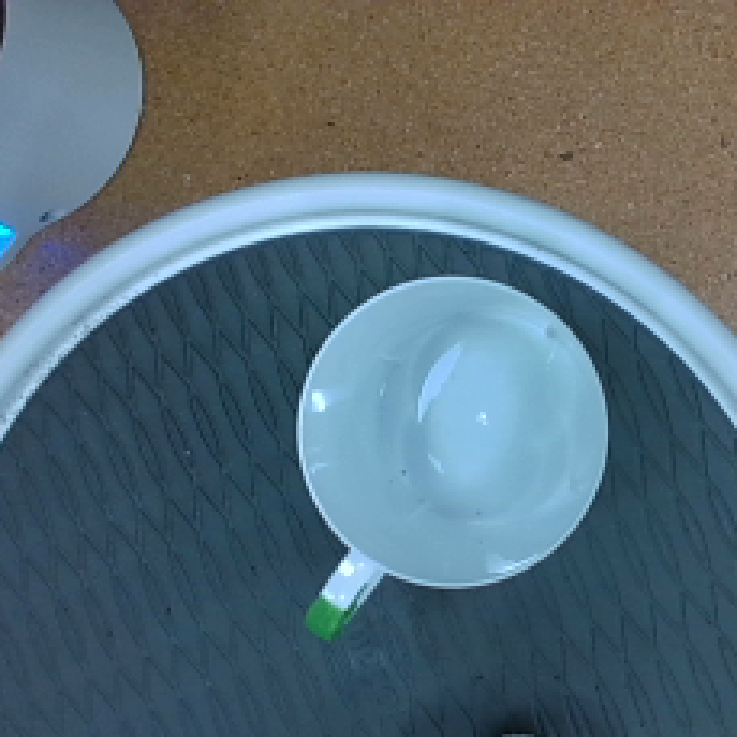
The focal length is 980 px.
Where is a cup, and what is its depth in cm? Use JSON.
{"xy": [455, 426], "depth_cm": 29.8}
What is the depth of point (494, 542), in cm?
26.1
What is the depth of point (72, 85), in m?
0.445
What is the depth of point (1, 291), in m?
0.499
